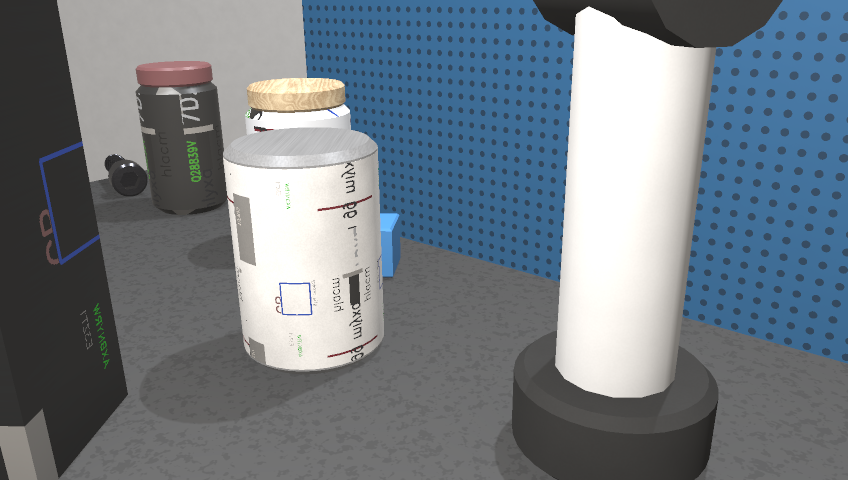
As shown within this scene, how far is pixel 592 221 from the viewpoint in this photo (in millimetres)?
245

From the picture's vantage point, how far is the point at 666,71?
0.723 feet

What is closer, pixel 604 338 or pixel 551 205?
pixel 604 338

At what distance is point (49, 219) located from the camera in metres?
0.266

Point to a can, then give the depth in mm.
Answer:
(307, 246), 320 mm

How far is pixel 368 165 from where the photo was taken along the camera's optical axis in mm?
328

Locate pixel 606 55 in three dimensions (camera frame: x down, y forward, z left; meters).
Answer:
(-0.059, 0.225, -0.059)

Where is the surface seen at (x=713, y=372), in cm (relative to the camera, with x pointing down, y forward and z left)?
(6.5, 34.4, -14.2)

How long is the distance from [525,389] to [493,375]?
71mm

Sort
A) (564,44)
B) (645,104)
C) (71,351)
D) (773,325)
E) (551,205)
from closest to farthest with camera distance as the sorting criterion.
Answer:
(645,104)
(71,351)
(773,325)
(564,44)
(551,205)

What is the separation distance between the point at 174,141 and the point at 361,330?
302 millimetres

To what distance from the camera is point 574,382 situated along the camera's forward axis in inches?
10.62

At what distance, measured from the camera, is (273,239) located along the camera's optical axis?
319 millimetres

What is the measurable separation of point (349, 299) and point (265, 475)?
9.2 cm

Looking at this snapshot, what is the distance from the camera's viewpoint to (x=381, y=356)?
1.189 ft

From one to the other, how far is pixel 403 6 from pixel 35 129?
0.559 metres

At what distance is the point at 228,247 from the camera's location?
51.7 cm

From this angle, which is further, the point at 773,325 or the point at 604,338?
the point at 773,325
